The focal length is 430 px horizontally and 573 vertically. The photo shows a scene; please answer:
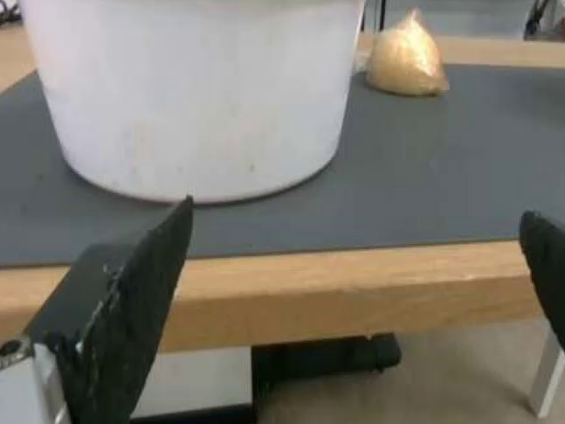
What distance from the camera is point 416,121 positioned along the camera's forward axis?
1.271ft

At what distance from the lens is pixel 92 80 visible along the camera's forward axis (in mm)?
225

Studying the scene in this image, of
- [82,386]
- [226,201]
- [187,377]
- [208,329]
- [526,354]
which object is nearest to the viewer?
[82,386]

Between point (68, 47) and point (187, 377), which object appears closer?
point (68, 47)

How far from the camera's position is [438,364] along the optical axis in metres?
1.277

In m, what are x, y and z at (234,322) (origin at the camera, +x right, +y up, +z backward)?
(-0.023, -0.042, -0.218)

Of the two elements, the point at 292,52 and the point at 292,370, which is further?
the point at 292,370

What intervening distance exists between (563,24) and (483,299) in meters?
2.117

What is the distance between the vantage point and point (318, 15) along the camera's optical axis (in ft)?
0.777

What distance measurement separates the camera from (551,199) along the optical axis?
0.275 m

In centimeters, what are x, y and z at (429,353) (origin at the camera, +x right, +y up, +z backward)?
(47.5, -34.0, -130.9)

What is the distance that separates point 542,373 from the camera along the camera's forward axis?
3.648 feet

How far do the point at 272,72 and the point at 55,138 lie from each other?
0.194 meters

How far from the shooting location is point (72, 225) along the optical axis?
0.806 feet

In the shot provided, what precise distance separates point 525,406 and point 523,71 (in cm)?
89.0

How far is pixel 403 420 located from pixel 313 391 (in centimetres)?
25.9

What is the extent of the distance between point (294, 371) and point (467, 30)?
106.24 inches

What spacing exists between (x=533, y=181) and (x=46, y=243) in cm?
31.8

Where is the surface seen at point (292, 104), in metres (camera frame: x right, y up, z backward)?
(0.007, 0.049, -0.255)

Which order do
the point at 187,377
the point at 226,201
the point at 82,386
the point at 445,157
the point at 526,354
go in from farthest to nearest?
the point at 526,354, the point at 187,377, the point at 445,157, the point at 226,201, the point at 82,386

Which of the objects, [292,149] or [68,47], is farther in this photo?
[292,149]

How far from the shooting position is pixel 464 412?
1.142 meters

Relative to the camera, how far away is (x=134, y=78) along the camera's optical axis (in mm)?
222
